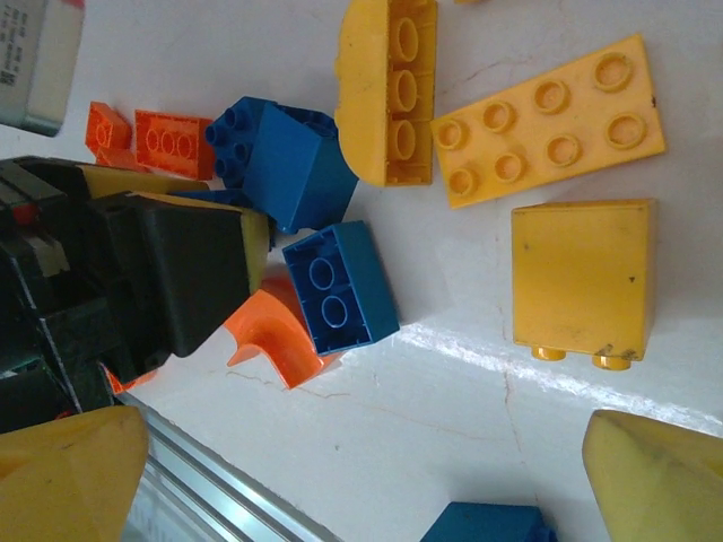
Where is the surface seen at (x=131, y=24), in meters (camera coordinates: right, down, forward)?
(-0.139, -0.150, 0.268)

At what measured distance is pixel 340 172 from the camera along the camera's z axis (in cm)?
17.3

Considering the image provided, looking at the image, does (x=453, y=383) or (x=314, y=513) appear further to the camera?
(x=314, y=513)

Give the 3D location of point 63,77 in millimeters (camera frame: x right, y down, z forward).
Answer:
(-88, -58, 130)

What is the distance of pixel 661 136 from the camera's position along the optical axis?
114mm

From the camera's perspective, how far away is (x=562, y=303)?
11.5cm

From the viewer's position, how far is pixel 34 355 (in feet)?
0.47

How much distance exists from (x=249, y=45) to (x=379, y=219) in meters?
0.11

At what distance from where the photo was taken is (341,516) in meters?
0.23

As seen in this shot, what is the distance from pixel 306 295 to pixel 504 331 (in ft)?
0.26

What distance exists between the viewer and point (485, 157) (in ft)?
0.47

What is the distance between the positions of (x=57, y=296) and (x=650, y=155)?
6.82 inches

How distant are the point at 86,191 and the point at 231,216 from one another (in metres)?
0.07

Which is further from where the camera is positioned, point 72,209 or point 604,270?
point 72,209

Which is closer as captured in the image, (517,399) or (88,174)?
(517,399)

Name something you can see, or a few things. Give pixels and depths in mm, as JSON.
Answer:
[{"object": "yellow block", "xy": [582, 277], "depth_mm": 111}]

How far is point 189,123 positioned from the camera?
0.773 feet

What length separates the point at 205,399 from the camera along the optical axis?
289 millimetres
